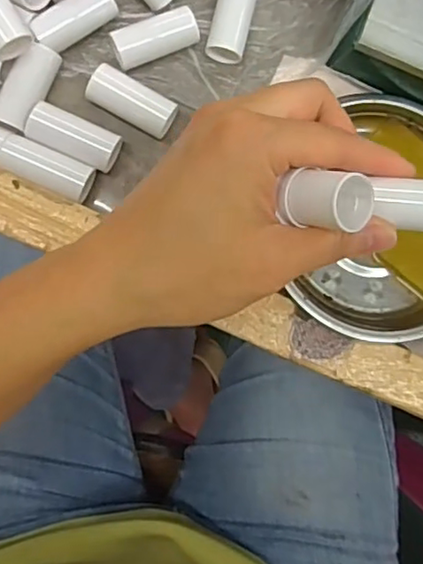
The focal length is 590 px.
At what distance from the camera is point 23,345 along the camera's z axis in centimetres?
21.9

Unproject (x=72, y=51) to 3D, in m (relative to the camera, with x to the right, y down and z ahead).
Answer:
(-0.076, -0.126, 0.317)

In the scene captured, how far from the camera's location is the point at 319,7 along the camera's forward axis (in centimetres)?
32.5

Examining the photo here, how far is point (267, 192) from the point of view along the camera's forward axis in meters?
0.209

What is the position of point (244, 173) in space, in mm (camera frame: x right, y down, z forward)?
(12, -38, 202)

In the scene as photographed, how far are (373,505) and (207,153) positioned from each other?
33.3 cm

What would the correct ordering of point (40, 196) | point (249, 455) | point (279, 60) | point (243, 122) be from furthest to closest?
point (249, 455), point (279, 60), point (40, 196), point (243, 122)

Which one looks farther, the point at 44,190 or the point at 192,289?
the point at 44,190

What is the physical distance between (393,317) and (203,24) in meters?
0.196

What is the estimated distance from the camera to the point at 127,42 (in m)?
0.301

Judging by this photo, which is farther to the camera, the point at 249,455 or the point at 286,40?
the point at 249,455

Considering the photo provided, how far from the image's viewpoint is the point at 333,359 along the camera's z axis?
0.307 m

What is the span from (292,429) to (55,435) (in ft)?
0.554

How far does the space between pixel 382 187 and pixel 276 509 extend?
27.9 cm

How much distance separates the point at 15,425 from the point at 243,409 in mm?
163

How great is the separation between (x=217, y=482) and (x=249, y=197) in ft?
1.022

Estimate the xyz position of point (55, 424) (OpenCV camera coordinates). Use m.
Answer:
(-0.110, 0.100, 0.444)

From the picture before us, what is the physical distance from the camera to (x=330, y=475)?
43.2cm

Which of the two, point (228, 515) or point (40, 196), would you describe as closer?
point (40, 196)

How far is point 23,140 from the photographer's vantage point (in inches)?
11.83

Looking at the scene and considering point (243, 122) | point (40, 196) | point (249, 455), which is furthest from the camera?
point (249, 455)

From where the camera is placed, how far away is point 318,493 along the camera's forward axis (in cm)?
42.9

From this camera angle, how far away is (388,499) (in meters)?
0.452
